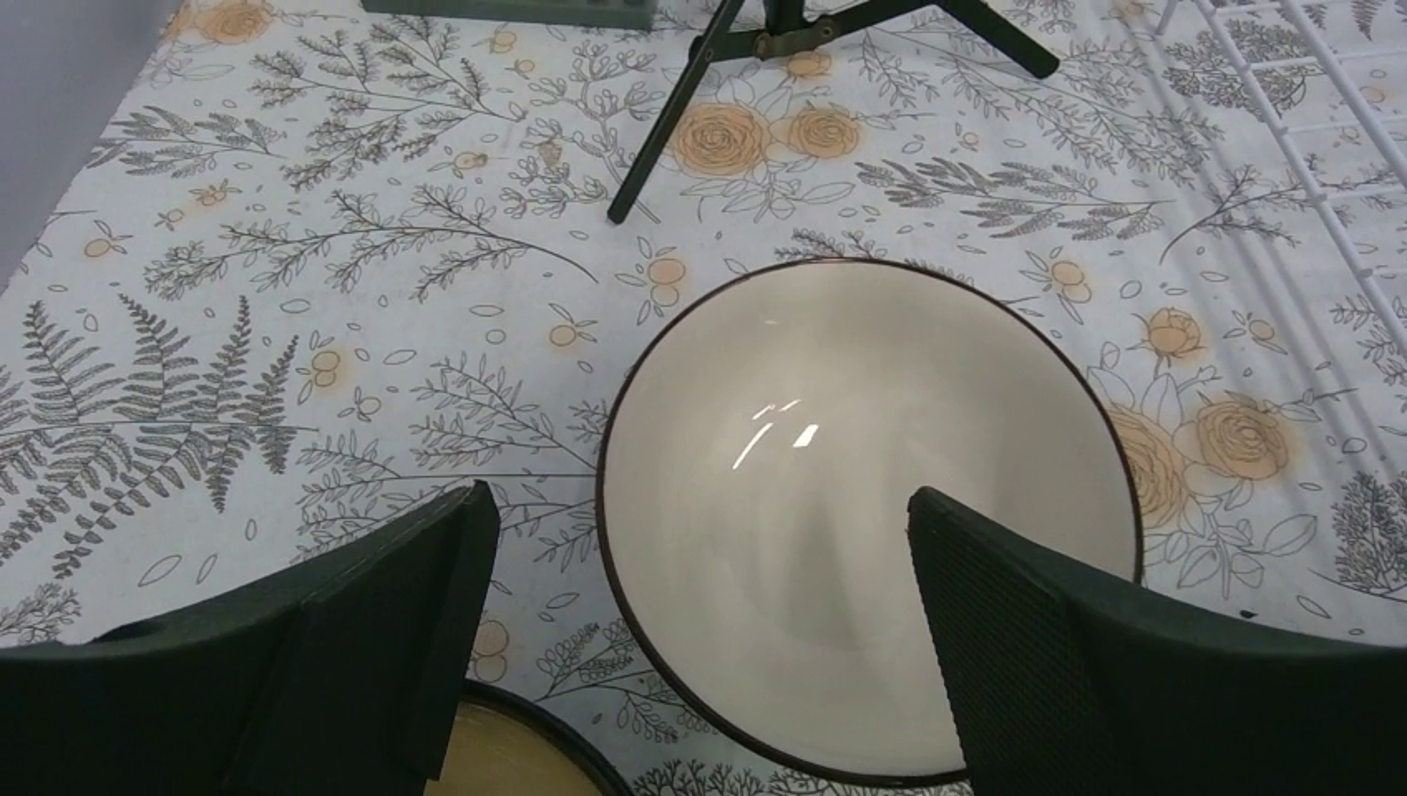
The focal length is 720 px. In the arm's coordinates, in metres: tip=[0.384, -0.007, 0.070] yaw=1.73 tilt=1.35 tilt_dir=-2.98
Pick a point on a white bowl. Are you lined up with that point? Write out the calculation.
White bowl: at (847, 385)
Spot straight below the gripper: (699, 553)
Offset right in the image ≈ 0.042 m
Offset up in the image ≈ 0.047 m
Image right, in the arm's axes = (cos(yaw), sin(yaw)) = (cos(1.73), sin(1.73)) = (-0.159, 0.987)
Image up, in the arm's axes = (-sin(yaw), cos(yaw)) = (-0.987, -0.159)
Move = offset right * image right + offset up * image up = 0.042 * (-0.159, 0.987) + 0.047 * (-0.987, -0.159) = (-0.053, 0.034) m
Target = tip + move = (0.384, -0.007) + (-0.053, 0.034) = (0.331, 0.027) m
Distance to move = sqrt((-0.053)^2 + 0.034^2) = 0.063 m
Lined up (within 0.02 m)? 0.063 >= 0.02, so no
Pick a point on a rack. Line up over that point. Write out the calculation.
Rack: at (1369, 120)
Spot straight below the gripper: (699, 553)
Offset right in the image ≈ 0.242 m
Offset up in the image ≈ 0.159 m
Image right, in the arm's axes = (cos(yaw), sin(yaw)) = (cos(1.73), sin(1.73)) = (-0.159, 0.987)
Image up, in the arm's axes = (-sin(yaw), cos(yaw)) = (-0.987, -0.159)
Move = offset right * image right + offset up * image up = 0.242 * (-0.159, 0.987) + 0.159 * (-0.987, -0.159) = (-0.195, 0.214) m
Target = tip + move = (0.384, -0.007) + (-0.195, 0.214) = (0.189, 0.207) m
Distance to move = sqrt((-0.195)^2 + 0.214^2) = 0.290 m
Lined up to begin with (within 0.02 m)? 0.290 >= 0.02, so no
